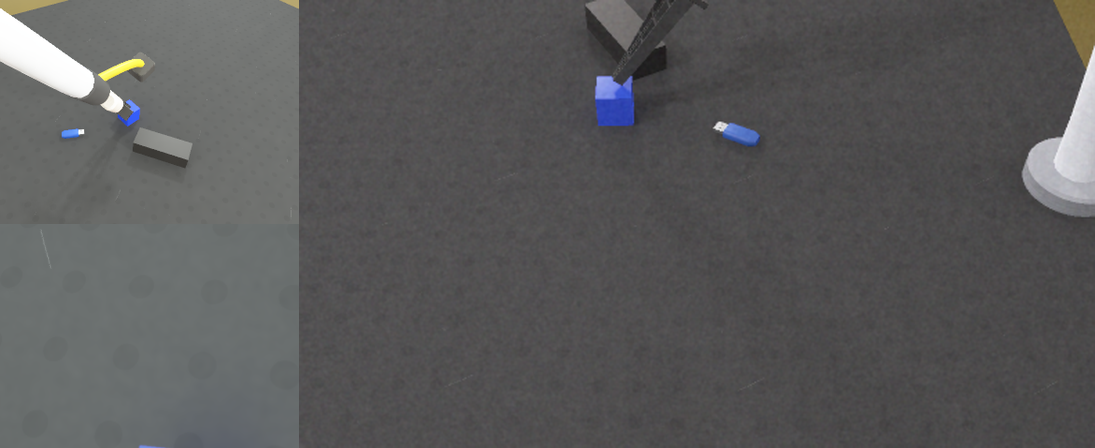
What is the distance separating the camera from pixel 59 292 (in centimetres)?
18.0

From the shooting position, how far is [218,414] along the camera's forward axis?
5.57 inches

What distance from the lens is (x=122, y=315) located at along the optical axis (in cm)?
16.7

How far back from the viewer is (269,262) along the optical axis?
15.7 centimetres

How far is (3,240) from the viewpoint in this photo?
199 mm

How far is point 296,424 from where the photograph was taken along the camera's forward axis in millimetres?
132
